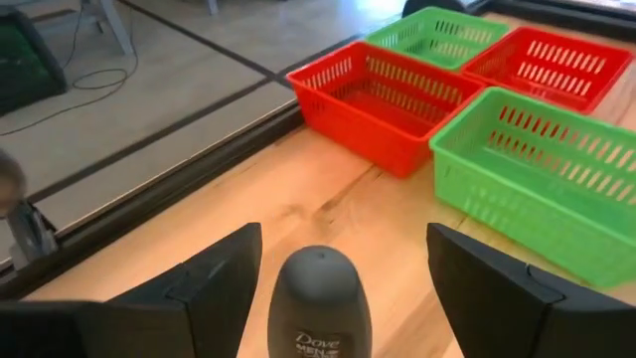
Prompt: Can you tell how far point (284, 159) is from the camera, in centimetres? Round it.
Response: ~31 cm.

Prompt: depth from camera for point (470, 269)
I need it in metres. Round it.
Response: ~0.08 m.

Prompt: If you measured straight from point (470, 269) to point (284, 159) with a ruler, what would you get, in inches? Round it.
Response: ~10 in.

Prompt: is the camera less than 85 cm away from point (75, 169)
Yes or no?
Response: No.

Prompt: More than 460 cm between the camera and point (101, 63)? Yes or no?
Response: No.

